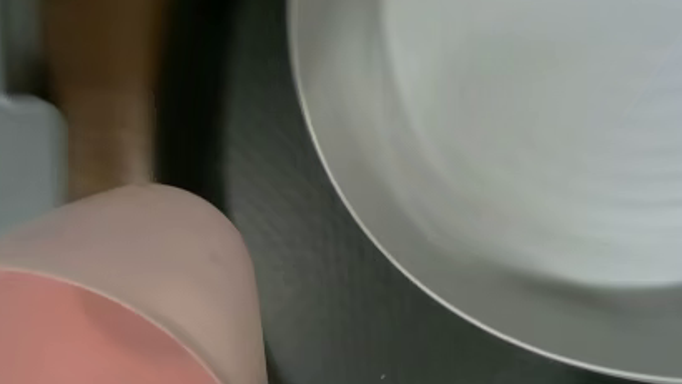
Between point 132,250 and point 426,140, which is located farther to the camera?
point 426,140

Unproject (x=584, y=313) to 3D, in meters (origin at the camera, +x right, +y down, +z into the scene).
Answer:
(0.068, 0.035, 0.162)

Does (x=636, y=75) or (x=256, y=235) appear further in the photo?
(x=256, y=235)

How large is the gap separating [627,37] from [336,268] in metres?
0.115

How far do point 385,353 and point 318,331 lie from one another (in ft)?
0.092

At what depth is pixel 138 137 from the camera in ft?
0.784

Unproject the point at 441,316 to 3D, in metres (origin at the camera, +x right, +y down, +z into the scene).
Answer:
(0.034, 0.043, 0.191)

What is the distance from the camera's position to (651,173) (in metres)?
0.156

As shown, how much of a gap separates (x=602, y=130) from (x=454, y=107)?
40 millimetres

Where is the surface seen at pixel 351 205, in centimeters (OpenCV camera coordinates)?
(0.3, 0.4, 17.3)

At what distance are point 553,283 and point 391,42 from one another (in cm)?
8.8

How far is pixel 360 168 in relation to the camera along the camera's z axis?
176mm

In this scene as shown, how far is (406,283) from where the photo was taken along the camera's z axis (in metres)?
0.194

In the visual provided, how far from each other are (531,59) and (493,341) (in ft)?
0.295

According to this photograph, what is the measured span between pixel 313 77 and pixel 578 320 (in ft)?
0.344

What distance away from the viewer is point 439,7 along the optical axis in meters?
0.169

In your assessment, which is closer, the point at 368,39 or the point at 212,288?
the point at 212,288

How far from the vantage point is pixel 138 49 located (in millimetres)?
228

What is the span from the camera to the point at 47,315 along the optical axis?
0.398 feet

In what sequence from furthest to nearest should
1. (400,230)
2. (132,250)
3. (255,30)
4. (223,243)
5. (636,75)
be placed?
(255,30)
(400,230)
(636,75)
(223,243)
(132,250)

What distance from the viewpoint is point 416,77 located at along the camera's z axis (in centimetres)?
17.6

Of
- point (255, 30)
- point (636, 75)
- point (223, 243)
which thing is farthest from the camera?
point (255, 30)

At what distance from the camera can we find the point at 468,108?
0.172m
